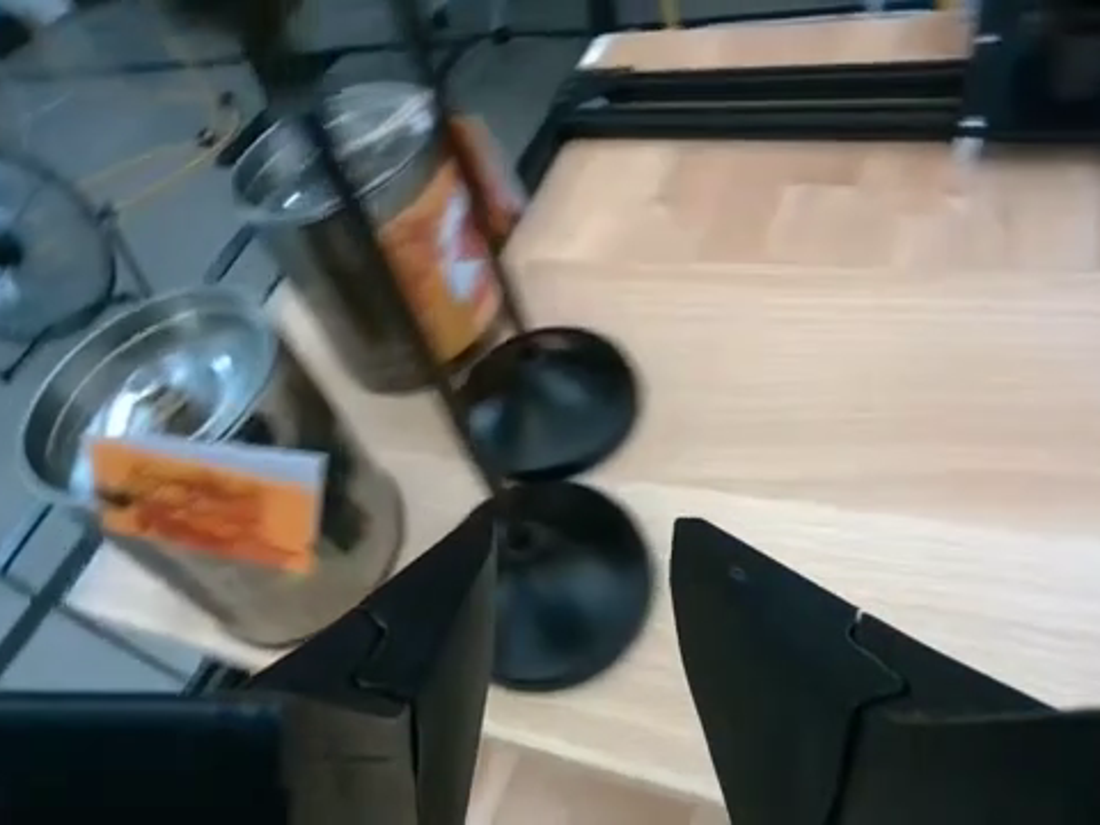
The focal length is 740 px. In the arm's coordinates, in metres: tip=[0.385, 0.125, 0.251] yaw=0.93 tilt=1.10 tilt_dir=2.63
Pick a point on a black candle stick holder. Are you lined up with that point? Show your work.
Black candle stick holder: pixel (555, 379)
Spot straight below the gripper: (659, 783)
Error right in the image ≈ -0.018 m
Error up in the image ≈ 0.128 m
Image right, in the arm's axes = (cos(yaw), sin(yaw)) = (cos(0.93), sin(0.93)) = (0.598, 0.802)
Image up, in the arm's axes = (-sin(yaw), cos(yaw)) = (-0.802, 0.598)
Move = error right × image right + error up × image up = -0.018 × (0.598, 0.802) + 0.128 × (-0.802, 0.598) = (-0.113, 0.062) m
New position = tip + move = (0.385, 0.125) + (-0.113, 0.062) = (0.272, 0.187) m
Distance to move = √((-0.113)² + 0.062²) = 0.129 m
Lined up (within 0.02 m)? 0.129 ≥ 0.02, so no
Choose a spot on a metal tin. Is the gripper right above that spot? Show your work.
Metal tin: pixel (182, 370)
Spot straight below the gripper: (659, 783)
Error right in the image ≈ -0.118 m
Error up in the image ≈ 0.096 m
Image right, in the arm's axes = (cos(yaw), sin(yaw)) = (cos(0.93), sin(0.93)) = (0.598, 0.802)
Image up, in the arm's axes = (-sin(yaw), cos(yaw)) = (-0.802, 0.598)
Move = error right × image right + error up × image up = -0.118 × (0.598, 0.802) + 0.096 × (-0.802, 0.598) = (-0.148, -0.037) m
New position = tip + move = (0.385, 0.125) + (-0.148, -0.037) = (0.237, 0.088) m
Distance to move = √((-0.148)² + (-0.037)²) = 0.153 m
Lined up (within 0.02 m)? 0.153 ≥ 0.02, so no
